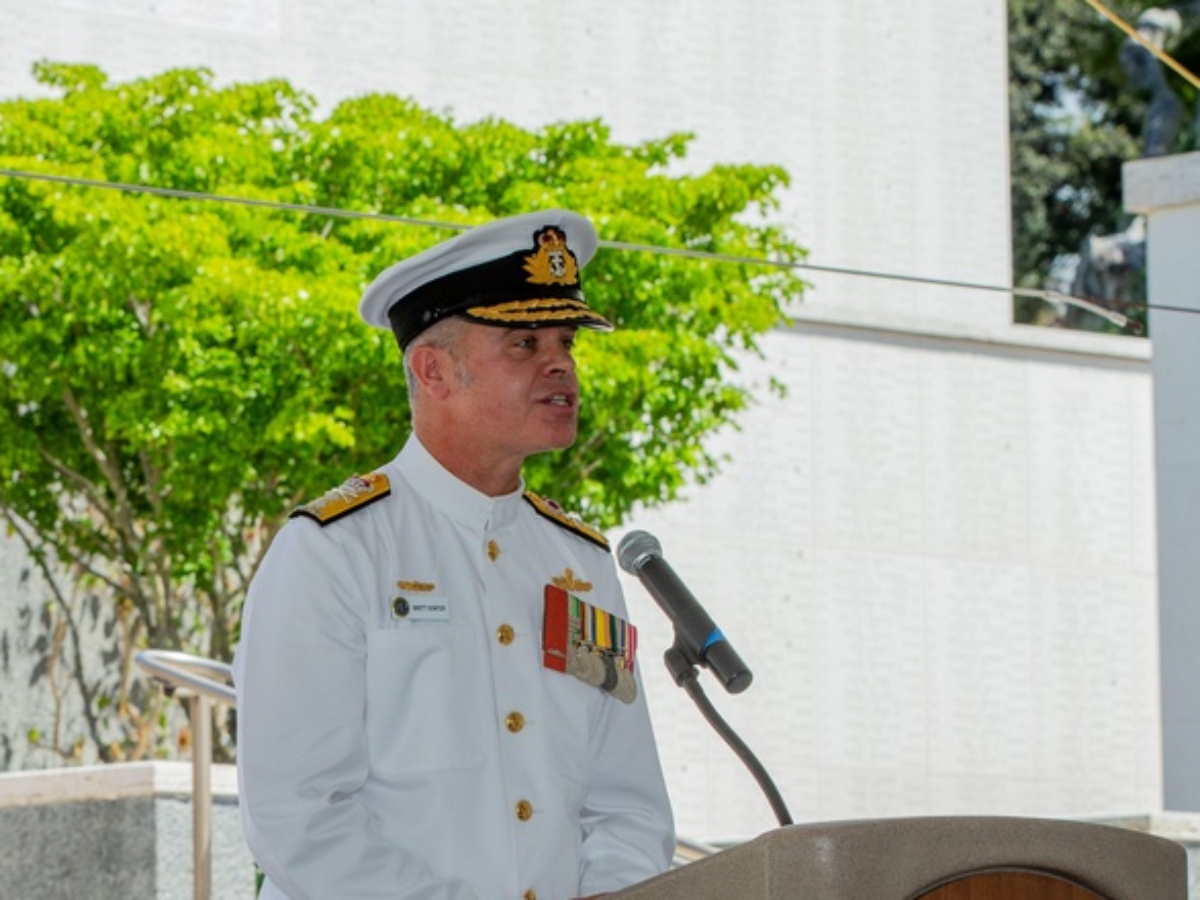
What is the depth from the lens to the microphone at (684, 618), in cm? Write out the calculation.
Opposite edges: (624, 533), (737, 694)
True size across the line of sight ≈ 19.9 cm
Size in the image = √((737 − 624)² + (694 − 533)²) = 197 px
Focal length ≈ 6680 px
Depth = focal length × true size ÷ size in the image = 6680 × 19.9 ÷ 197 = 674.8 cm
